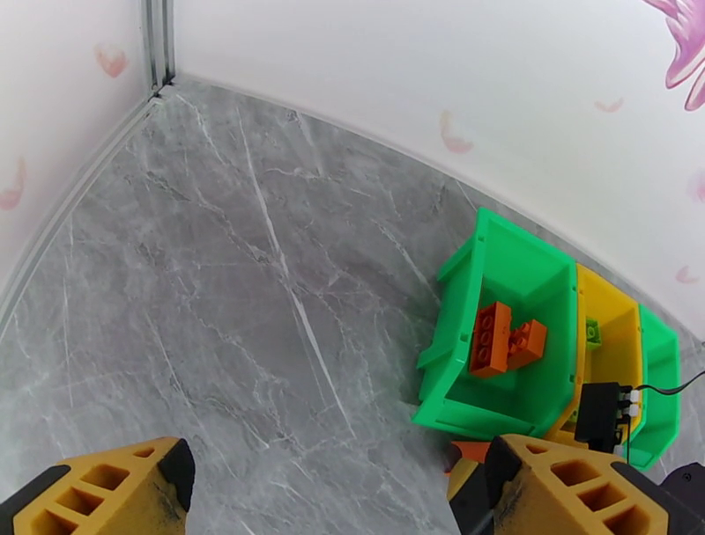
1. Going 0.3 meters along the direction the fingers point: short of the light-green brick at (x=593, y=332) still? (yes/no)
No.
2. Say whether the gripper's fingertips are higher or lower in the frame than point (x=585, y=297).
Lower.
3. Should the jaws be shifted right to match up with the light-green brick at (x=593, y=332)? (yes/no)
Yes.
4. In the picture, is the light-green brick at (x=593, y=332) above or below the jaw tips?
Above.
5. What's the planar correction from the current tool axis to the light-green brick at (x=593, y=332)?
0.292 meters to the right, 0.130 meters down.
